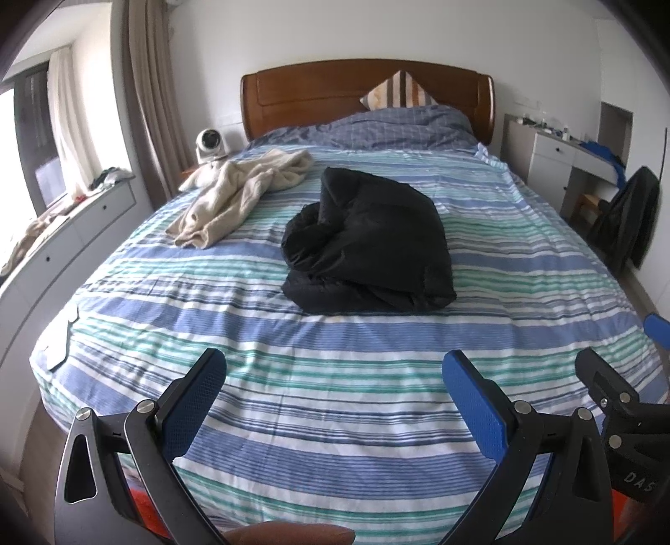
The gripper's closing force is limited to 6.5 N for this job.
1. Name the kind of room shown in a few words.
a bedroom
2. For this image, determine the depth of the cream garment located at (235, 197).
Its depth is about 69 centimeters.
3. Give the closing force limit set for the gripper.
6.5 N
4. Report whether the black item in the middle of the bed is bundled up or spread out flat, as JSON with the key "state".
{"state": "bundled up"}
5. farther from camera: the striped bed located at (335, 419) or the folded black jacket located at (369, 247)?
The folded black jacket is farther.
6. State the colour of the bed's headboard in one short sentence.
The headboard is brown.
